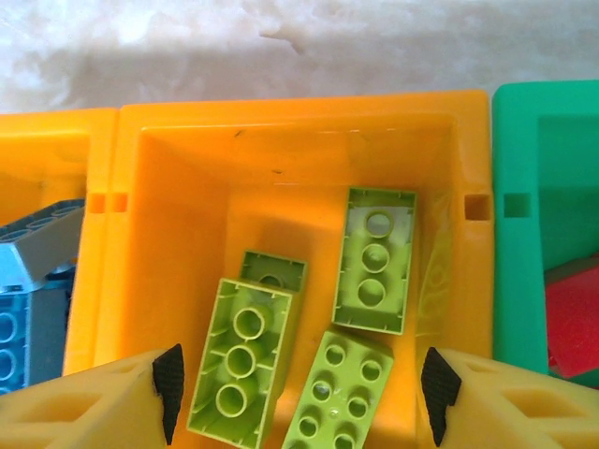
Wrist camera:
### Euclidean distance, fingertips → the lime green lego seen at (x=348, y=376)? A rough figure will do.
7 centimetres

